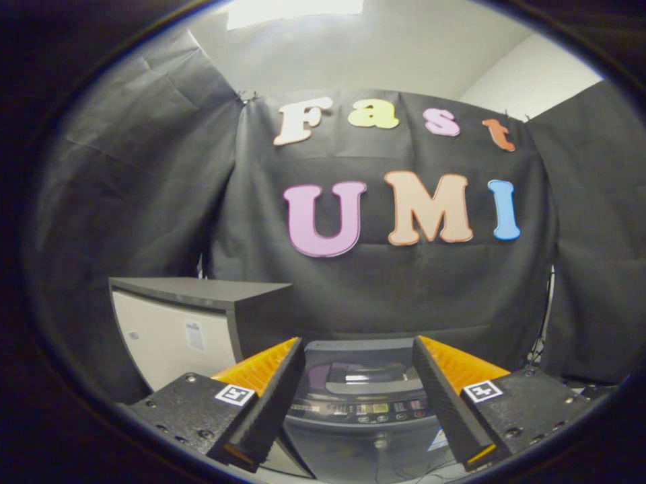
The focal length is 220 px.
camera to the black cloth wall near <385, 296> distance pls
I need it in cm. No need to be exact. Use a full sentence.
The z-distance from the camera to the black cloth wall near <385, 296> is 63 cm.
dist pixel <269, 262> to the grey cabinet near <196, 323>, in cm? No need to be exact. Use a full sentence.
The 3D distance between pixel <269, 262> and the grey cabinet near <196, 323> comes to 42 cm.
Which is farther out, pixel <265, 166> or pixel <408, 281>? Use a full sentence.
Ranking pixel <265, 166> and pixel <408, 281> by depth, the farther comes out as pixel <265, 166>.
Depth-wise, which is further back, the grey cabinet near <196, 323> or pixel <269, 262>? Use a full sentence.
Measured from the camera, the farther of the grey cabinet near <196, 323> and pixel <269, 262> is pixel <269, 262>.
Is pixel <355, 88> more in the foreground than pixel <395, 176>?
no
